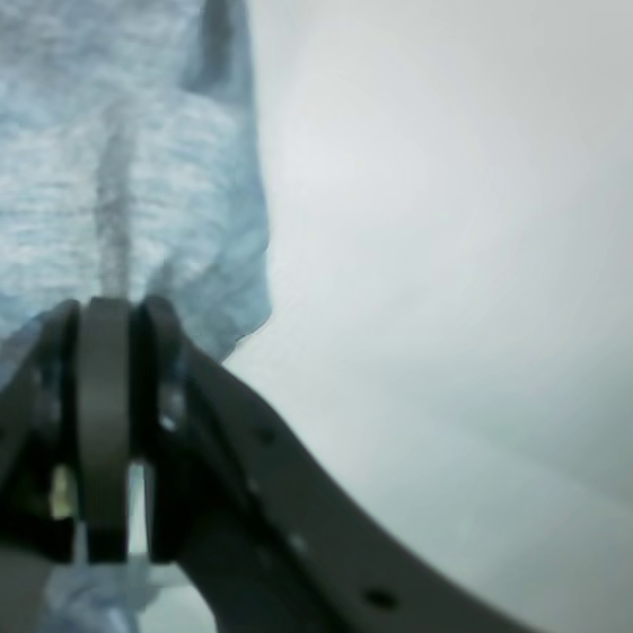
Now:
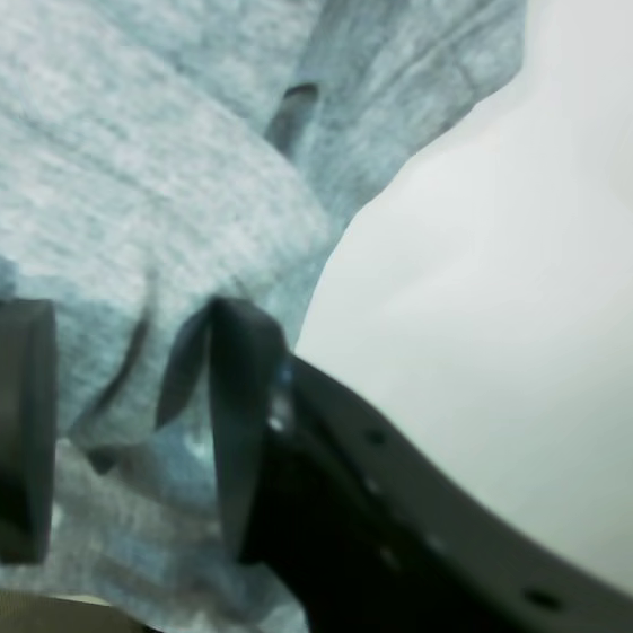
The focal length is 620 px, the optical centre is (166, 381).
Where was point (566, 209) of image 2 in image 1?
[346, 393]
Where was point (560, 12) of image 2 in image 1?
[310, 260]
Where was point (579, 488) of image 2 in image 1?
hidden
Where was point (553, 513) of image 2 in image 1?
out of view
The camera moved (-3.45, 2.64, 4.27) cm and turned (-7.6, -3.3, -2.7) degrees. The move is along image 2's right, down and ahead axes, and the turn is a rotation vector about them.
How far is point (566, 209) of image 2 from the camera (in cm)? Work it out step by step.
Same point in image 1: (346, 393)
Lens distortion: small
Corrected for the turn = (346, 393) rotated by (7.6, 3.3, 2.7) degrees = (388, 319)
Shift in x = 388 - 566 = -178 px
Pixels from centre = 388 - 166 = 222 px
Depth = (focal length * move right - pixels from centre * move ahead) / shift = (620 * (-3.45) - 222 * 4.27) / (-178) = (-2139 - 947.94) / (-178) = -3086.94 / (-178) = 17.3 cm
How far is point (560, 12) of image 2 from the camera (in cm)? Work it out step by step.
Same point in image 1: (310, 260)
Lens distortion: small
Corrected for the turn = (310, 260) rotated by (7.6, 3.3, 2.7) degrees = (362, 177)
Shift in x = 362 - 560 = -198 px
Pixels from centre = 362 - 166 = 196 px
Depth = (focal length * move right - pixels from centre * move ahead) / shift = (620 * (-3.45) - 196 * 4.27) / (-198) = (-2139 - 836.92) / (-198) = -2975.92 / (-198) = 15.0 cm
